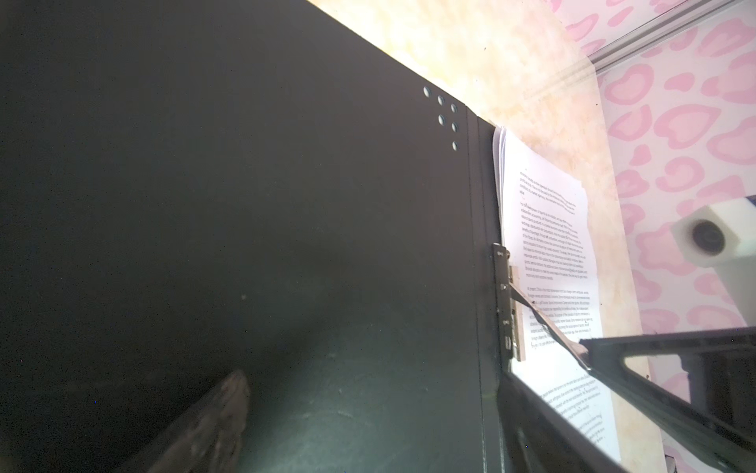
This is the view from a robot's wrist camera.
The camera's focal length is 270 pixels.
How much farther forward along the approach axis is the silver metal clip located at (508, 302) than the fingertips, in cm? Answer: 10.3 centimetres
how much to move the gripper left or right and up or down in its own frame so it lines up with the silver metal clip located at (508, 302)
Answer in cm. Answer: right by 11.2 centimetres / down by 5.0 centimetres
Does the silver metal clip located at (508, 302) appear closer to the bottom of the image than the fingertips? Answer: no
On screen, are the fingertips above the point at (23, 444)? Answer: yes
